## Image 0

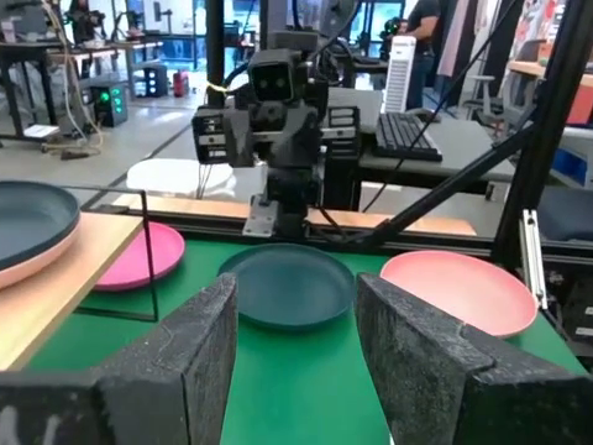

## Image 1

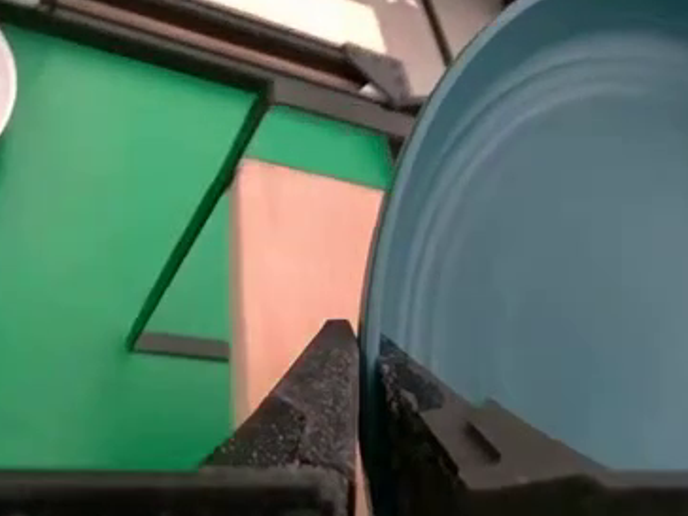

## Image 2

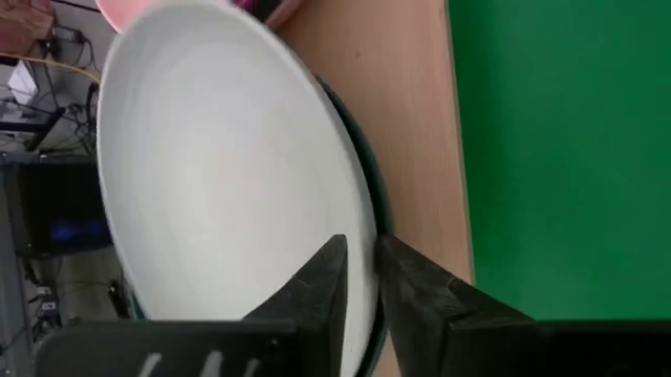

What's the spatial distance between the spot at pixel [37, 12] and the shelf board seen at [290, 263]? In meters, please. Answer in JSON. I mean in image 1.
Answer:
{"value_m": 0.29}
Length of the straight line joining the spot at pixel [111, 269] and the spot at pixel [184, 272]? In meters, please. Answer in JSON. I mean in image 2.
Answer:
{"value_m": 2.24}
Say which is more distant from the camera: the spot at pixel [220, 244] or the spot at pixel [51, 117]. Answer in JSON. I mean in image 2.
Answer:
{"value": "spot at pixel [51, 117]"}
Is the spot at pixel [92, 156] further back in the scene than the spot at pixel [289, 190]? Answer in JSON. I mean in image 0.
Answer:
{"value": true}
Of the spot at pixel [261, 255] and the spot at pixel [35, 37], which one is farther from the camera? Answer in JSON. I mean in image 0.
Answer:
{"value": "spot at pixel [35, 37]"}
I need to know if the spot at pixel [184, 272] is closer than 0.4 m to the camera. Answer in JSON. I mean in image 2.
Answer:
{"value": true}
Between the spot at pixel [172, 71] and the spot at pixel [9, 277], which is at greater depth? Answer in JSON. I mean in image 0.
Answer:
{"value": "spot at pixel [172, 71]"}
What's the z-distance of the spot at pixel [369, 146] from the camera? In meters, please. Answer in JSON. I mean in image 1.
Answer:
{"value_m": 0.46}
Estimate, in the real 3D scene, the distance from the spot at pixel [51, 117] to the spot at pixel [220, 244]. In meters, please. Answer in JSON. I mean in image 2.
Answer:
{"value_m": 2.76}
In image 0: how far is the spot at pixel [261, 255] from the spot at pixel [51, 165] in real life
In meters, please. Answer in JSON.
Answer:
{"value_m": 3.25}
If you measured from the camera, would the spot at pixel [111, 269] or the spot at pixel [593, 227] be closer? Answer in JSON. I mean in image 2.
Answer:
{"value": "spot at pixel [593, 227]"}
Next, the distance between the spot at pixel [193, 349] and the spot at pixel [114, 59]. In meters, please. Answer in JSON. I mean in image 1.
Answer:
{"value_m": 0.20}
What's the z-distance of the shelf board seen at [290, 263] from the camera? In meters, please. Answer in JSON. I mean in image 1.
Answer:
{"value_m": 0.18}
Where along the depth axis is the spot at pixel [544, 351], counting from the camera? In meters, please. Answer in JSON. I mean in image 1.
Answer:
{"value_m": 0.15}
